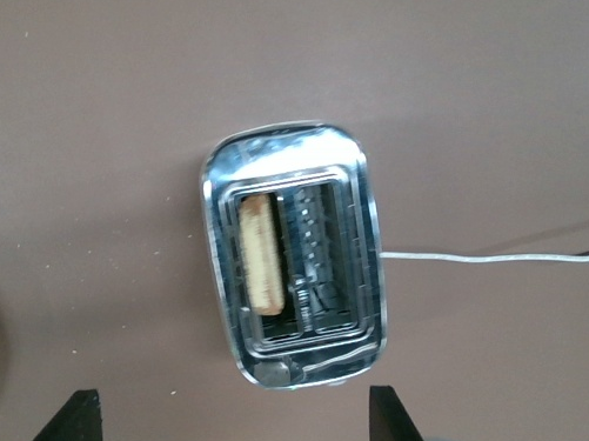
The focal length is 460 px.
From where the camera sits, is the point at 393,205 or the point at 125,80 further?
the point at 393,205

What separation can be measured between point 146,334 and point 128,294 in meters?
0.059

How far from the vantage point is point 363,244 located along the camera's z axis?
424 millimetres

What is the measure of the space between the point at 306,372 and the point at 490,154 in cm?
37.9

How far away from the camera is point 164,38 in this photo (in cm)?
54.4

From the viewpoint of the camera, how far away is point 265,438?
627 mm

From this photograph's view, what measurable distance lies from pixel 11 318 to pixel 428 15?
65.8 centimetres

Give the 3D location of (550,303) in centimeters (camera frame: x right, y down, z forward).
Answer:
(35.5, 11.6, 64.7)

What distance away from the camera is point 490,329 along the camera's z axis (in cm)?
64.3

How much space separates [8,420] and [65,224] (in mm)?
287

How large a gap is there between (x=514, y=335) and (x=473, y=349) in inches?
2.40

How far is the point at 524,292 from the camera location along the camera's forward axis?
64.0 cm

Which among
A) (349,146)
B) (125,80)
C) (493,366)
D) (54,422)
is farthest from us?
(493,366)

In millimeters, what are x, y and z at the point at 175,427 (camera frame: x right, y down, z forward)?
(-164, 285, 610)

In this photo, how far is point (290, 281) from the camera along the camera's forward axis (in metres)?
0.425

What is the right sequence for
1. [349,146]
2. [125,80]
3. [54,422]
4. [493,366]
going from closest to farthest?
[54,422] → [349,146] → [125,80] → [493,366]

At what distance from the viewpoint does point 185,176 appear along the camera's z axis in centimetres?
56.8

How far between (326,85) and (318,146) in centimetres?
19.9

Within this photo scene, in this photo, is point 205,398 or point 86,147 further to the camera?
point 205,398

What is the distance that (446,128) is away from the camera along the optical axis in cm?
59.8

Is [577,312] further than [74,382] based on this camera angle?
Yes

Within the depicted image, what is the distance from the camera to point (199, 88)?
1.823 feet

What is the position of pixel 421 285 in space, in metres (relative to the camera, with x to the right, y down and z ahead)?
(0.170, 0.087, 0.622)
